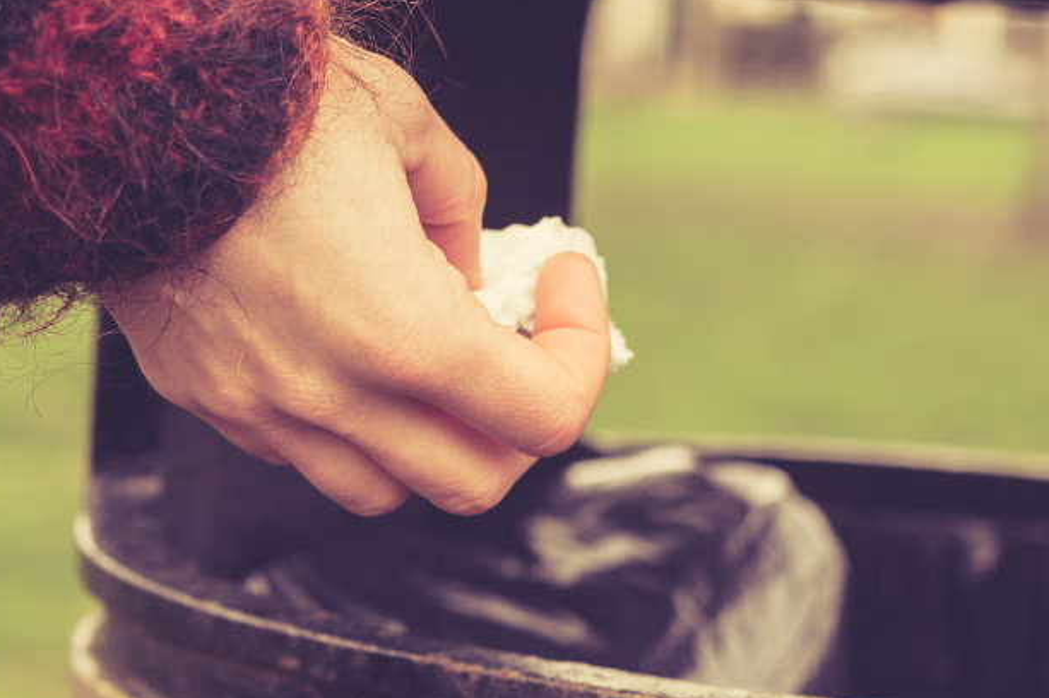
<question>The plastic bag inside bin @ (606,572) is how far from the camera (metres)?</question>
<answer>0.718 m.</answer>
